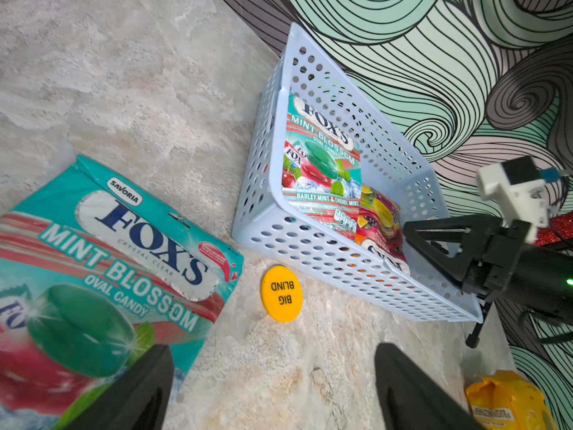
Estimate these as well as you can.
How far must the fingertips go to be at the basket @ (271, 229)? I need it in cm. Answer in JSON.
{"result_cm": 10.4}
